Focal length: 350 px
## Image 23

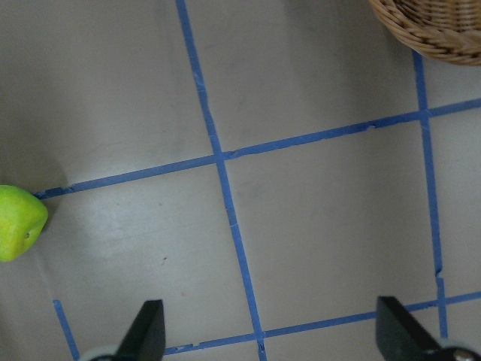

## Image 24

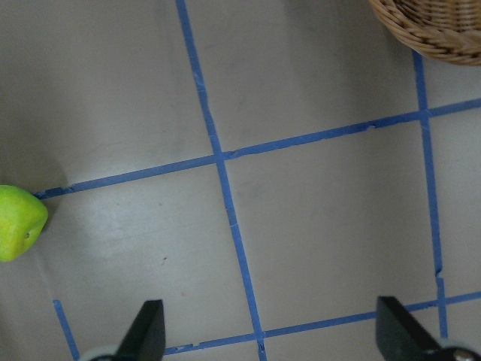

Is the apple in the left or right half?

left

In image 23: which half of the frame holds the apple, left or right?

left

